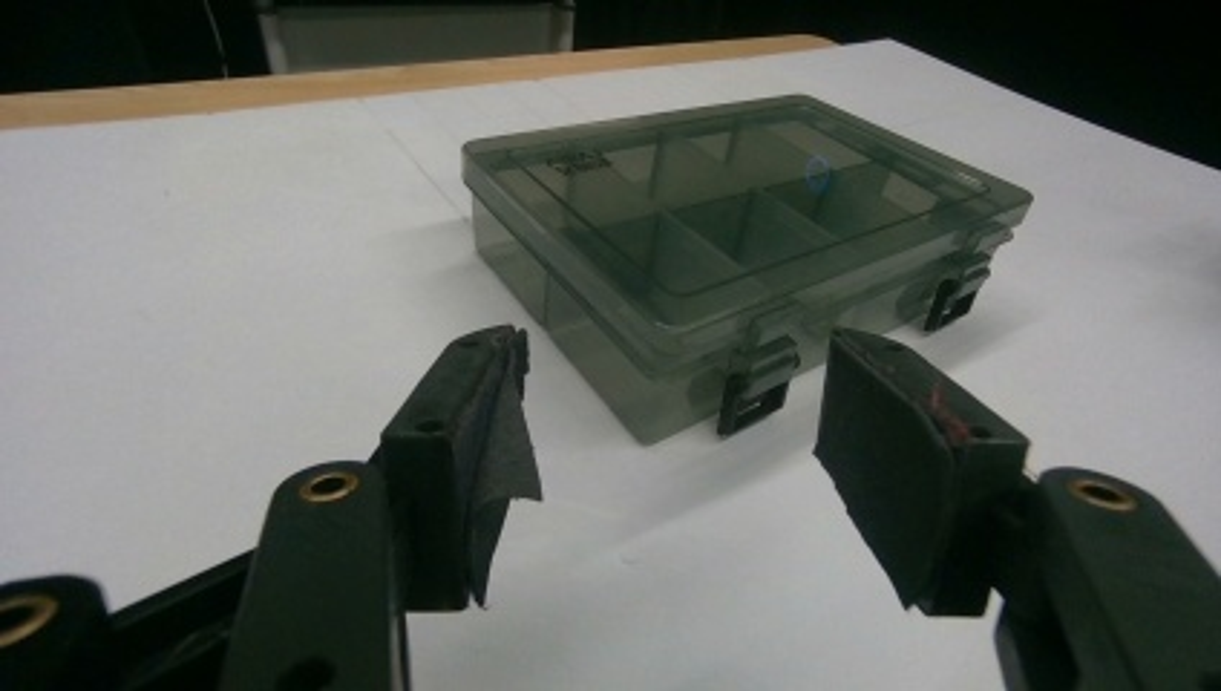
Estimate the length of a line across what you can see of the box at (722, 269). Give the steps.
Real size ≈ 20.3 cm
Edges: (519, 298), (1013, 228)
Size in pixels = √((1013 - 519)² + (298 - 228)²) = 499 px
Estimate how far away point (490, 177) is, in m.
0.226
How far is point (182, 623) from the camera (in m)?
0.062
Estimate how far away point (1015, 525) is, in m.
0.067
